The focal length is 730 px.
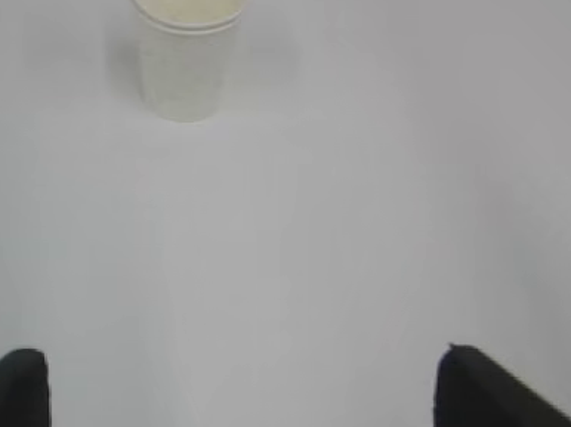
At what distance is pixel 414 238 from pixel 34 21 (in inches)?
12.09

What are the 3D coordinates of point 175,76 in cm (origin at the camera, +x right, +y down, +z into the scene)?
(-6.7, -8.4, 44.0)

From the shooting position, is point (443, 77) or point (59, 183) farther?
point (443, 77)

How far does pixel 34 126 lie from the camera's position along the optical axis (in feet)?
1.493

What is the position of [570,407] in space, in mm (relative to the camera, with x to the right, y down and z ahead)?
(149, 102, 399)

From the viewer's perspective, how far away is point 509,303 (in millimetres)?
432

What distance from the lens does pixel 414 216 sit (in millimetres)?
461

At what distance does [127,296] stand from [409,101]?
250mm

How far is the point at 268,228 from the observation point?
438 millimetres

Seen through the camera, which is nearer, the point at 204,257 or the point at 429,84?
the point at 204,257

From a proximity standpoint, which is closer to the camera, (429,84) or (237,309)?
(237,309)

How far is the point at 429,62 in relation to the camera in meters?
0.552

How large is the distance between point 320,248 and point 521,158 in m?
0.165

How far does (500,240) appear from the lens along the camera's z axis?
460mm

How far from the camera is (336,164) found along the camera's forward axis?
0.477 metres

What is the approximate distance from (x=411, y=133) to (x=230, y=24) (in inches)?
6.15

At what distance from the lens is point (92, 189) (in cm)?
43.3

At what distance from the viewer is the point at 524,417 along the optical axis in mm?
96

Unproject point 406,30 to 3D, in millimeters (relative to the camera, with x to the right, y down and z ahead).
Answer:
(92, -141, 570)

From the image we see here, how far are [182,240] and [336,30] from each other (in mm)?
229

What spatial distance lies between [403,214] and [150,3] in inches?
8.05
